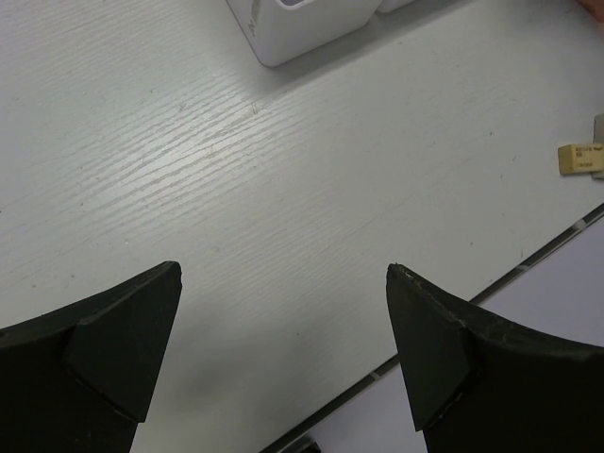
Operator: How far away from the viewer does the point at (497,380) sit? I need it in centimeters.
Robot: 6.7 cm
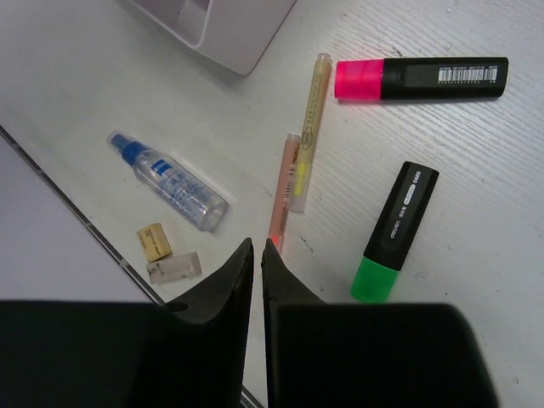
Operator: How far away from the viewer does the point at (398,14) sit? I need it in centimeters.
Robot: 22.8 cm
